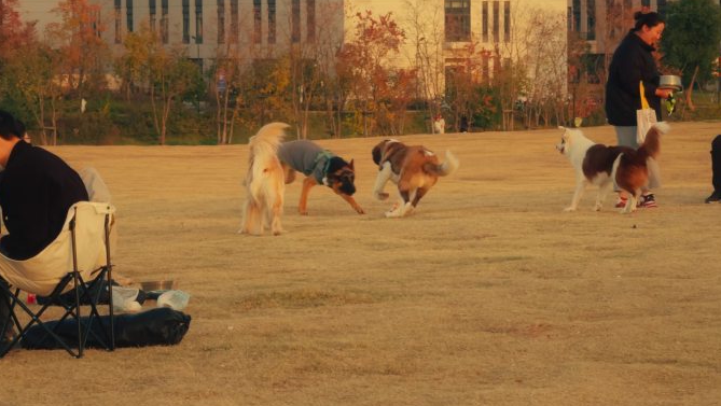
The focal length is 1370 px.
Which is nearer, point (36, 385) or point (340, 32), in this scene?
point (36, 385)

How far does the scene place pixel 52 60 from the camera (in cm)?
5360

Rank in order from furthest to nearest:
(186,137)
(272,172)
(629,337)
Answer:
(186,137)
(272,172)
(629,337)

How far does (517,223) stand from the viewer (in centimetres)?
1491

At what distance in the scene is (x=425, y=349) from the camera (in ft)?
26.1

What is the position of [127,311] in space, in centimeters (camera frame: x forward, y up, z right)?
(928, -74, -158)

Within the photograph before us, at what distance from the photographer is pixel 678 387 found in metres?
6.96

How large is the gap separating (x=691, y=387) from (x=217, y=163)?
88.4 feet

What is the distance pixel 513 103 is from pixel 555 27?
10.2m

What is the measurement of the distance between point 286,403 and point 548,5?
218 feet

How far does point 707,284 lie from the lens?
10.2m

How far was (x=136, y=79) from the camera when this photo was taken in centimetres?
5907

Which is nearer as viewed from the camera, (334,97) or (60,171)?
(60,171)

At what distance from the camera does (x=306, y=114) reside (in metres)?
52.1

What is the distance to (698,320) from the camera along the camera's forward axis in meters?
8.72

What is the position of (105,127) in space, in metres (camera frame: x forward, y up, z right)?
(52.63, 2.91, -9.84)

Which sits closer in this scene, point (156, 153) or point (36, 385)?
point (36, 385)

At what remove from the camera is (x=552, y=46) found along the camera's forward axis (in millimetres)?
58971

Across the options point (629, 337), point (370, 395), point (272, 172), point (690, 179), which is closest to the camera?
point (370, 395)

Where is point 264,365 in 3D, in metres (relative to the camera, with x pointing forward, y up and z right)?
(7.54, -0.90, -0.53)

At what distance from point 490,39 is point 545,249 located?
176ft

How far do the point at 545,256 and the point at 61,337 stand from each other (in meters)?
5.26

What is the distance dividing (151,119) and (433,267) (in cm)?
4427
